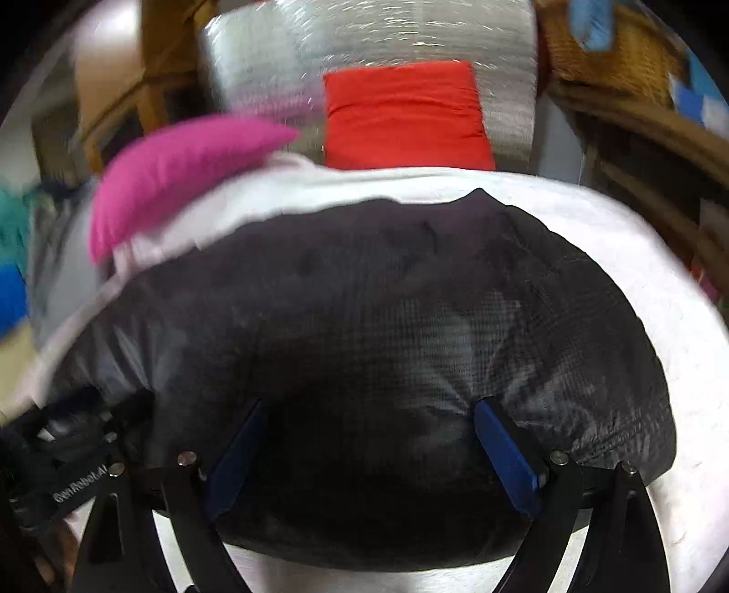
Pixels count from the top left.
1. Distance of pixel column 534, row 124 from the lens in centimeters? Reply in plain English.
Pixel column 534, row 124 lies at roughly 56.2 centimetres from the camera.
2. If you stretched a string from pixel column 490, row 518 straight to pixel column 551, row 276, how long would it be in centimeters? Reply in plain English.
The actual distance between pixel column 490, row 518 and pixel column 551, row 276 is close to 15.2 centimetres.
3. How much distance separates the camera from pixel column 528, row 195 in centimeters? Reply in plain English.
From the look of it, pixel column 528, row 195 is 36.8 centimetres from the camera.
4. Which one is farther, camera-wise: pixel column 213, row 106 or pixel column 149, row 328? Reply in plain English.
When pixel column 213, row 106 and pixel column 149, row 328 are compared by camera distance, the farther is pixel column 213, row 106.
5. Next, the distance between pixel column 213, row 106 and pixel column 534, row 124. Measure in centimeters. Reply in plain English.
The segment joining pixel column 213, row 106 and pixel column 534, row 124 has a length of 98.1 centimetres.
